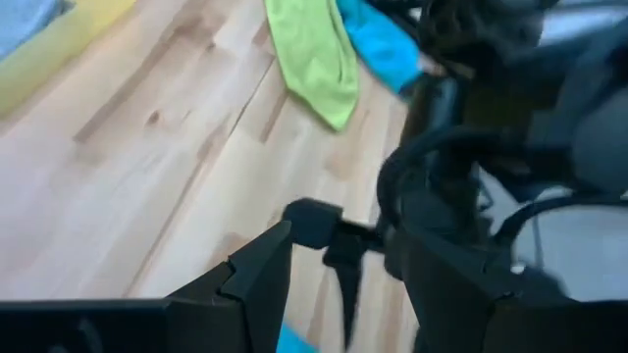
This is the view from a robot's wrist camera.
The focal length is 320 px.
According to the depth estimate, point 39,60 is 30.7 centimetres from the camera.
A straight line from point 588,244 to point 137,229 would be 317.7 centimetres long.
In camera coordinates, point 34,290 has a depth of 25.9 centimetres.
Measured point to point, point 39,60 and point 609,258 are 351.7 centimetres apart.
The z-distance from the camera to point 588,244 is 245.5 centimetres.
